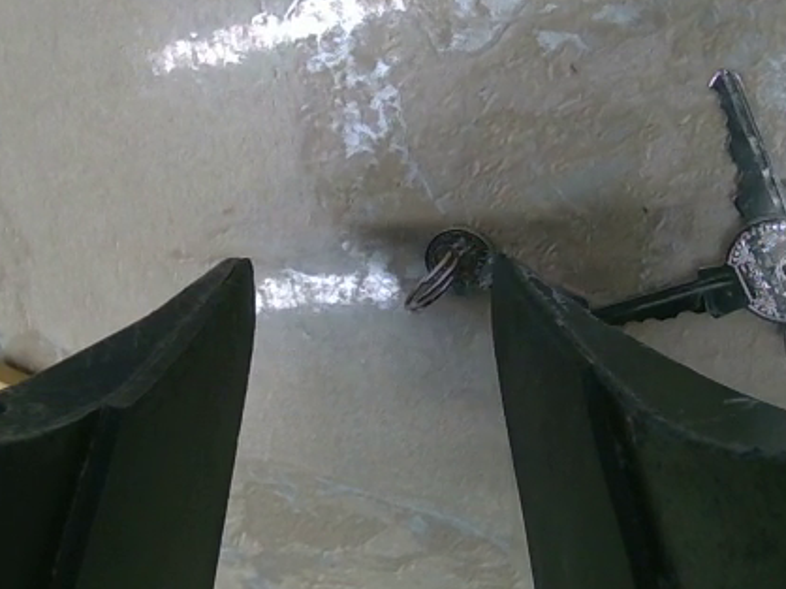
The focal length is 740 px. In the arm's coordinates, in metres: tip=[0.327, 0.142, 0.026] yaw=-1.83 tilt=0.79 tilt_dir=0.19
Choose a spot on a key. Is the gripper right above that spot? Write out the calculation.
Key: at (762, 194)
Where the gripper would land: (398, 256)
Gap right in the picture ≈ 0.070 m
Gap up in the picture ≈ 0.020 m
Picture right, in the arm's axes = (cos(yaw), sin(yaw)) = (cos(-1.83), sin(-1.83)) = (-0.256, -0.967)
Picture up, in the arm's axes = (-sin(yaw), cos(yaw)) = (0.967, -0.256)
Move = gap right * picture right + gap up * picture up = 0.070 * (-0.256, -0.967) + 0.020 * (0.967, -0.256) = (0.001, -0.073) m
Goal = tip + move = (0.327, 0.142) + (0.001, -0.073) = (0.328, 0.069) m
Distance to move = sqrt(0.001^2 + (-0.073)^2) = 0.073 m
Lined up (within 0.02 m)? 0.073 >= 0.02, so no
